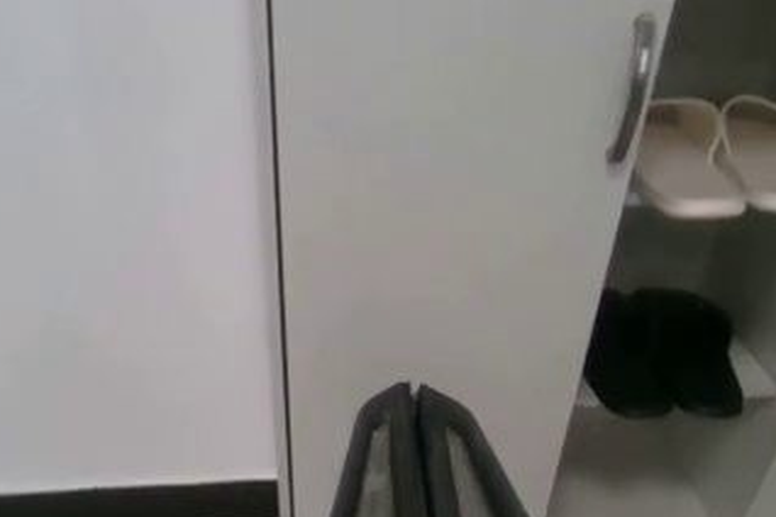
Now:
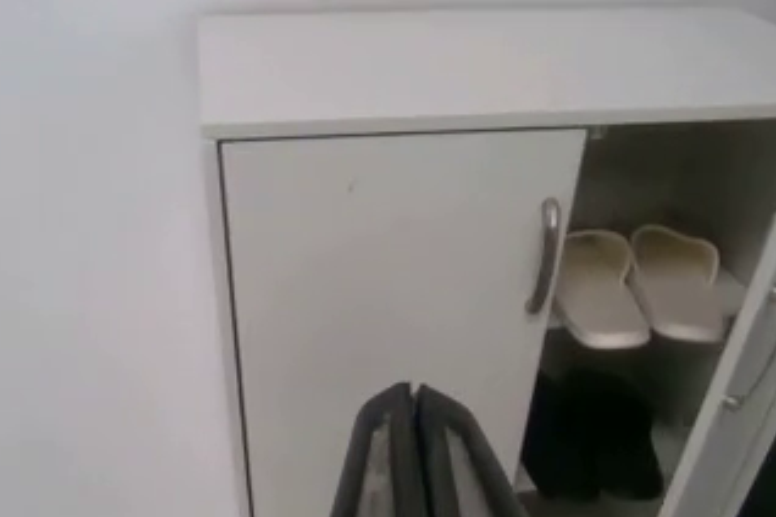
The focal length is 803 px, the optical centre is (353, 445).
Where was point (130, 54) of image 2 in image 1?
out of view
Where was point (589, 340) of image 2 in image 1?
[675, 208]
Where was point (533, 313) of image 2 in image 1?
[615, 164]
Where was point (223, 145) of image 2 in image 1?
out of view
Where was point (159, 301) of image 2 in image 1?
[197, 190]
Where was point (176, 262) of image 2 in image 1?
[217, 146]
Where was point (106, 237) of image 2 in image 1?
[142, 113]
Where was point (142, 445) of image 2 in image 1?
[174, 357]
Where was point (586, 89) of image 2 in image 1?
out of view
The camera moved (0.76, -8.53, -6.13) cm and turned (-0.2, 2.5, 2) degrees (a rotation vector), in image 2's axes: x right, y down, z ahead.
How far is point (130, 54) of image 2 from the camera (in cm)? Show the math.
Match in image 1: out of view, so can't triangulate
Estimated depth ≈ 62.5 cm
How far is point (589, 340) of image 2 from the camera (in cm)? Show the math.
Match in image 1: (675, 208)
Lens distortion: small
Without the rotation = (675, 208) rotated by (0.2, -2.5, -2) degrees = (627, 198)
Parallax in y = 198 - 340 = -142 px
Pixels from centre = 198 - 445 = -247 px
Depth = (focal length · move down - pixels from centre · move ahead) / parallax = (803 · (-8.53) - (-247) · (-6.13)) / (-142) = (-6849.59 - 1514.11) / (-142) = -8363.7 / (-142) = 58.9 cm
